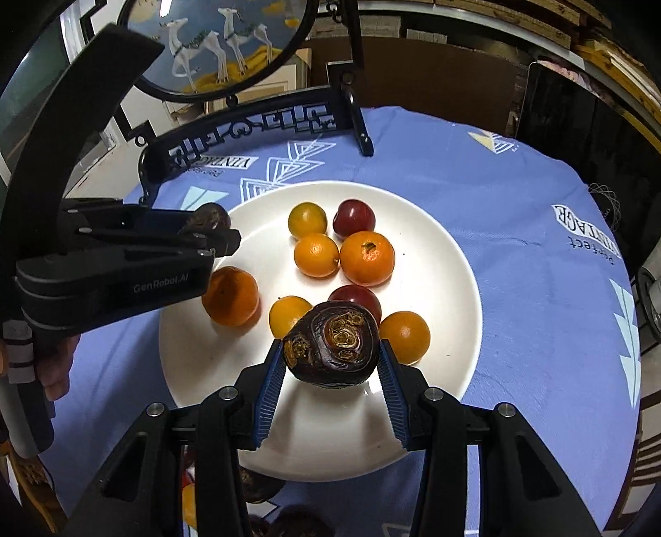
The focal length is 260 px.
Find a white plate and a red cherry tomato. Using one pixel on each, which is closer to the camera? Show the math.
White plate: at (326, 435), depth ≈ 14.8 cm
Red cherry tomato: at (354, 217), depth ≈ 20.8 cm
Comparison: 14.8 < 20.8
Closer: white plate
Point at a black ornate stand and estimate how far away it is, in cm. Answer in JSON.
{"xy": [322, 109], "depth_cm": 33.4}
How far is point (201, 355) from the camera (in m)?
0.183
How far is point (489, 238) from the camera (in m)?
0.227
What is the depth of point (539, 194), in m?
0.255
